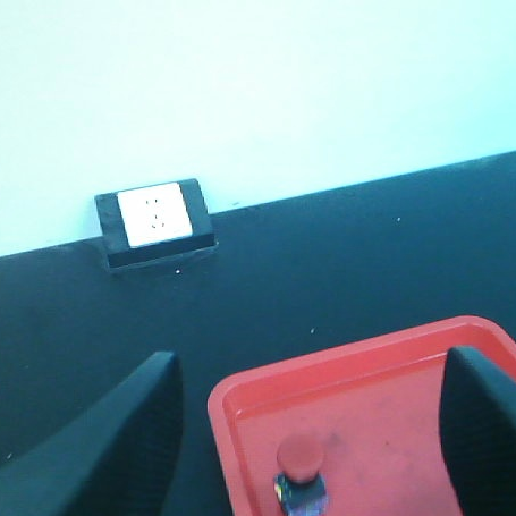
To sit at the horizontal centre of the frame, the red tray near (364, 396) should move left.
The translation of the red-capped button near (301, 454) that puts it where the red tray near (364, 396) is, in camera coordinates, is 0.062 m to the right, 0.008 m up and 0.142 m forward.
